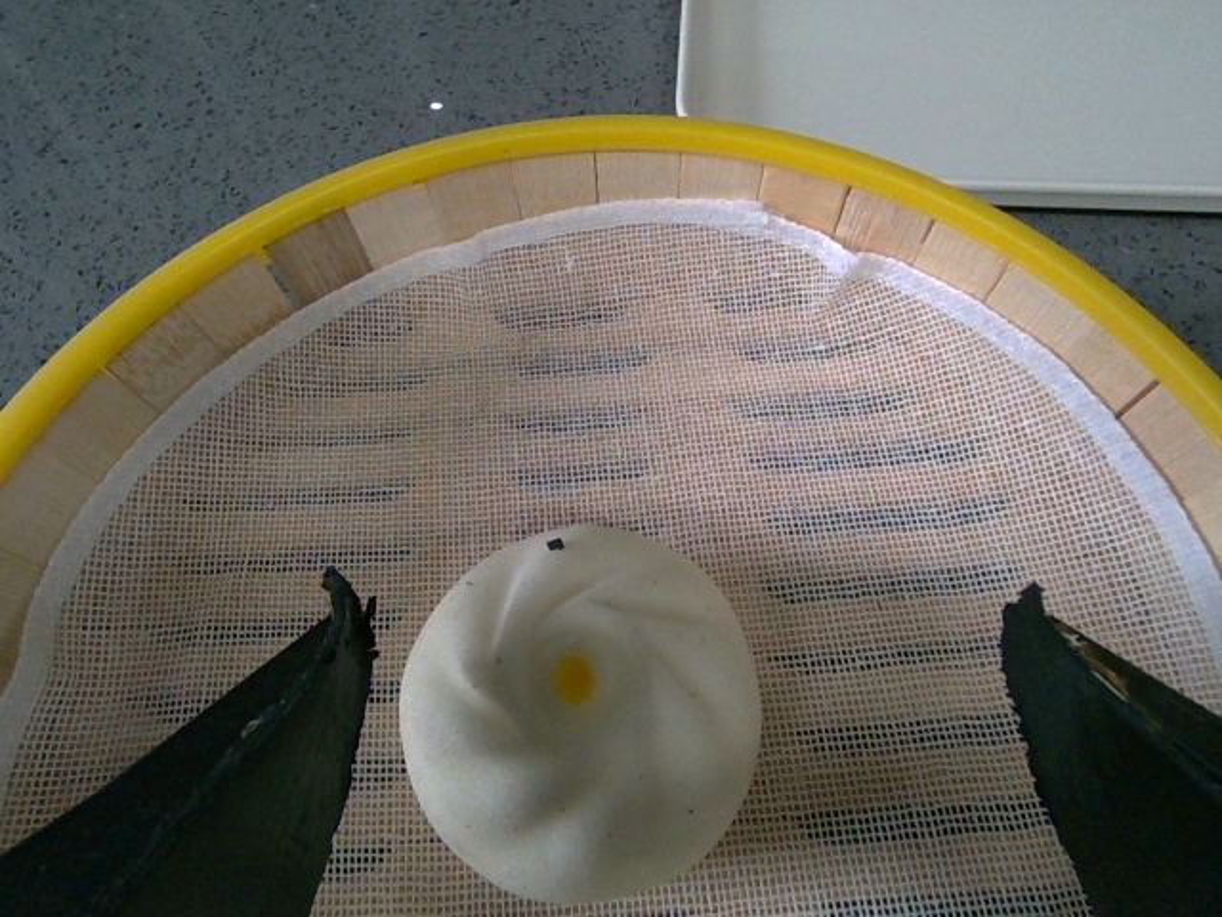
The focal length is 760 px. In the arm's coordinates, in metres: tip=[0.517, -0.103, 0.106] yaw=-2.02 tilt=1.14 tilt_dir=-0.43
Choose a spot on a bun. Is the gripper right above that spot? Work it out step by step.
Bun: pixel (682, 598)
Where the gripper would land: (674, 652)
Gap right in the image ≈ 0.002 m
Gap up in the image ≈ 0.010 m
Image right, in the arm's axes = (cos(yaw), sin(yaw)) = (cos(-2.02), sin(-2.02)) = (-0.434, -0.901)
Image up, in the arm's axes = (-sin(yaw), cos(yaw)) = (0.901, -0.434)
Move = gap right * image right + gap up * image up = 0.002 * (-0.434, -0.901) + 0.010 * (0.901, -0.434) = (0.008, -0.006) m
Target = tip + move = (0.517, -0.103) + (0.008, -0.006) = (0.525, -0.109) m
Distance to move = sqrt(0.008^2 + (-0.006)^2) = 0.010 m
Lined up (within 0.02 m)? 0.010 < 0.02, so yes
